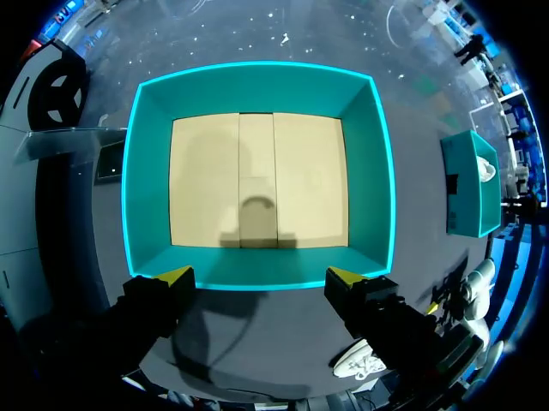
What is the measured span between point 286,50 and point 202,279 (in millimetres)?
520

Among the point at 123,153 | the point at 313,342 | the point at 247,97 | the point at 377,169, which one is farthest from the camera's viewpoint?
the point at 313,342

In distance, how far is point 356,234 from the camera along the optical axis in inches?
12.00

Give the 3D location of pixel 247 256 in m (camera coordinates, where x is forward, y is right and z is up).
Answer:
(0.286, -0.032, -0.085)

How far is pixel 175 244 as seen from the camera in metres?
0.327

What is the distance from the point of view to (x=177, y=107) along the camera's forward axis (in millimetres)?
280

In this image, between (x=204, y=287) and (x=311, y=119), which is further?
(x=311, y=119)

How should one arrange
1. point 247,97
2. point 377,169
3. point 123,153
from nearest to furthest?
point 377,169 < point 247,97 < point 123,153

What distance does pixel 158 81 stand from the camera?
0.196 meters

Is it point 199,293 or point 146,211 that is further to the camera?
point 199,293

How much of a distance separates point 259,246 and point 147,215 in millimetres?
207

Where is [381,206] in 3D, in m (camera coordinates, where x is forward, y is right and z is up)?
(0.227, 0.166, -0.004)

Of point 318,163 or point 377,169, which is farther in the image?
point 318,163

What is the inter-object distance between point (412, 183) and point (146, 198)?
1.871 feet

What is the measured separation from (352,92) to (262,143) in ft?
0.636

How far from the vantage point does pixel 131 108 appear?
1.067 ft

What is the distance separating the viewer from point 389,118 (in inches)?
13.56

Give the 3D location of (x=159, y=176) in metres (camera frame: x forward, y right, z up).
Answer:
(0.293, -0.198, 0.051)

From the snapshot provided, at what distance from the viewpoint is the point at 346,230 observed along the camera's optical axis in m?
0.337

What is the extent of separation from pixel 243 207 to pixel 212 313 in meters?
0.249

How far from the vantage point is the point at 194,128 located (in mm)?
324

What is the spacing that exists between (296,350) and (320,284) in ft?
1.013

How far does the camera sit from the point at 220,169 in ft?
1.074
